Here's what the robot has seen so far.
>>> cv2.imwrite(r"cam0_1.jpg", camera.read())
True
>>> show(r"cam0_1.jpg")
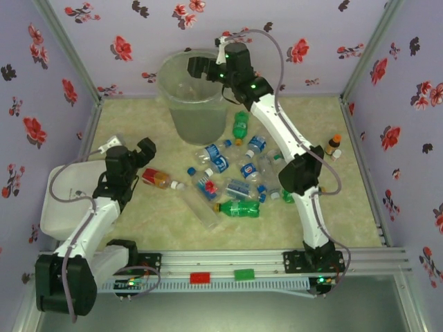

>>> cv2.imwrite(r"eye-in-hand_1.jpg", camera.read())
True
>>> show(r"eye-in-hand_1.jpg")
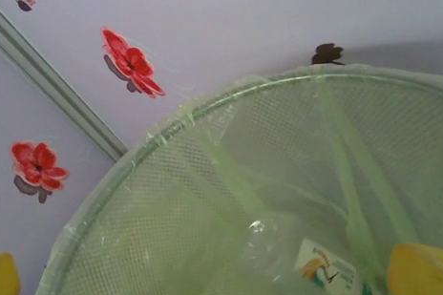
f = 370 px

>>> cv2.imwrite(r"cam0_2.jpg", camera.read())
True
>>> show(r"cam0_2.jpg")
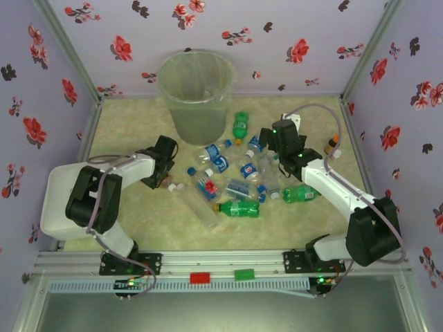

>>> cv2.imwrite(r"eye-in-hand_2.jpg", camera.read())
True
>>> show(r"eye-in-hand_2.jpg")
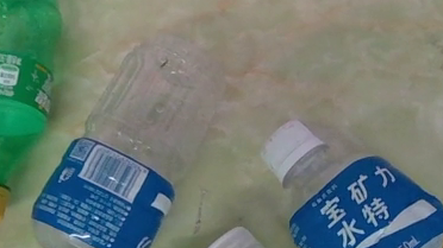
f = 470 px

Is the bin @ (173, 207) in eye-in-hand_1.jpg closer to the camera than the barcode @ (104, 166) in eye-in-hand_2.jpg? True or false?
false
